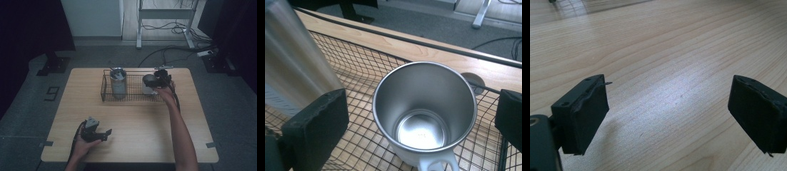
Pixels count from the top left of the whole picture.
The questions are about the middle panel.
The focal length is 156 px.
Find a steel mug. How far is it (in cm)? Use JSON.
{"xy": [424, 107], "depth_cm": 20.0}
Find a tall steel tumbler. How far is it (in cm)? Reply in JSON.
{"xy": [288, 56], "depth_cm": 14.4}
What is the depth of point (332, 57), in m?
0.32
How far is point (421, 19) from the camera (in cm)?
150.7
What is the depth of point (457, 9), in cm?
157.0
